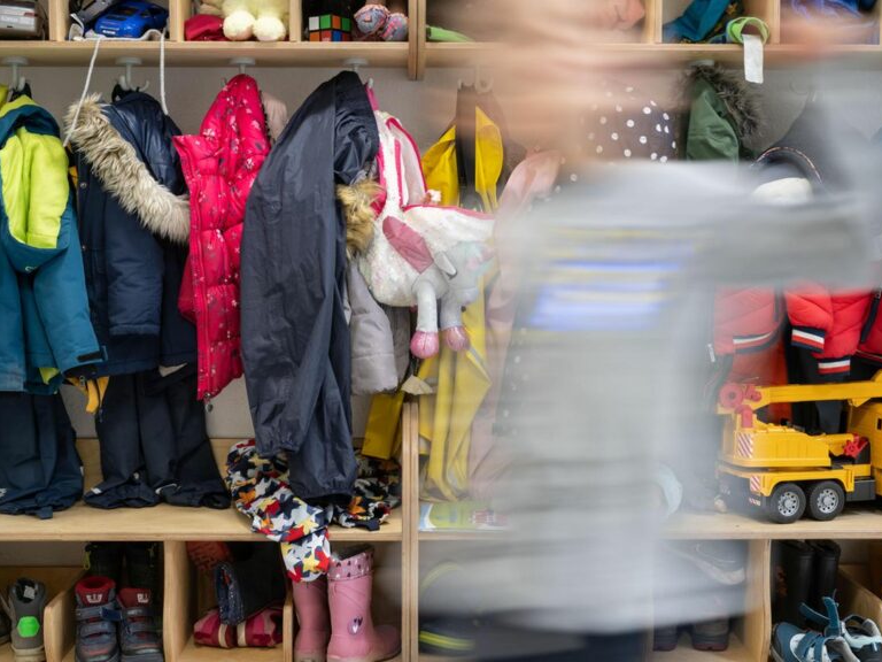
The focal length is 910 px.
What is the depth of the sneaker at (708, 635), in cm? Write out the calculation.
Edges: (690, 632), (730, 632)
Actual size across the view ≈ 9.4 cm
Apparent size = 730 - 690 = 40 px
Depth = focal length * actual size / apparent size = 910 * 9.4 / 40 = 213.8 cm
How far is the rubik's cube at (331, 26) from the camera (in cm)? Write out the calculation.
Edges: (306, 27), (351, 27)
Actual size across the view ≈ 10.4 cm
Apparent size = 351 - 306 = 45 px
Depth = focal length * actual size / apparent size = 910 * 10.4 / 45 = 210.3 cm
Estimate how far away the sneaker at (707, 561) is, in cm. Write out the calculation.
Edges: (672, 549), (746, 550)
Actual size across the view ≈ 15.3 cm
Apparent size = sqrt((746 - 672)^2 + (550 - 549)^2) = 74 px
Depth = focal length * actual size / apparent size = 910 * 15.3 / 74 = 188.1 cm
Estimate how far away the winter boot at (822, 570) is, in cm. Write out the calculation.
Edges: (816, 540), (817, 608)
Actual size across the view ≈ 16.3 cm
Apparent size = sqrt((817 - 816)^2 + (608 - 540)^2) = 68 px
Depth = focal length * actual size / apparent size = 910 * 16.3 / 68 = 218.1 cm
